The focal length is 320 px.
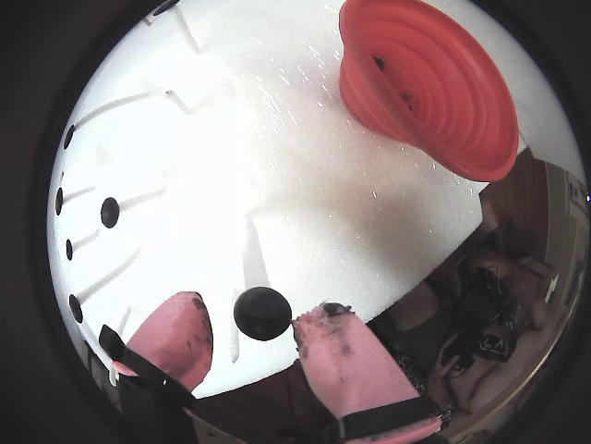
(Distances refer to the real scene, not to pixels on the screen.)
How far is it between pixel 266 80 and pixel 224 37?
1.15 inches

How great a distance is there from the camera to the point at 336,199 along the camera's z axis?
157mm

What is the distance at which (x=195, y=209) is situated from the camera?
15.9 cm

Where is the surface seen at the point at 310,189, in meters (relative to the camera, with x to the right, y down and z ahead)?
(0.020, -0.026, 0.157)

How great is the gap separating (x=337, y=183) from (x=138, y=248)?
10.3cm

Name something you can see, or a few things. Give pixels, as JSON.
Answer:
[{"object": "single blueberry", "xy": [261, 313]}]

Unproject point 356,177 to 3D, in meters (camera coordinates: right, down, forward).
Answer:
(0.043, -0.032, 0.158)

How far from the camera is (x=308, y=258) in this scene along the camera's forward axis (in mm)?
153

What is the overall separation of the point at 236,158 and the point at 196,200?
0.096ft

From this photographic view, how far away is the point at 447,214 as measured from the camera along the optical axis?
155 millimetres

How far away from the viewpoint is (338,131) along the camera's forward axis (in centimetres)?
16.2

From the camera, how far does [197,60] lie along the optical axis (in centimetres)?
16.1

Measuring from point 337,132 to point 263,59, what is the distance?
0.053 m

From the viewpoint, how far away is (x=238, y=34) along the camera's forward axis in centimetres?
16.1

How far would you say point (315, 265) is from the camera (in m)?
0.153
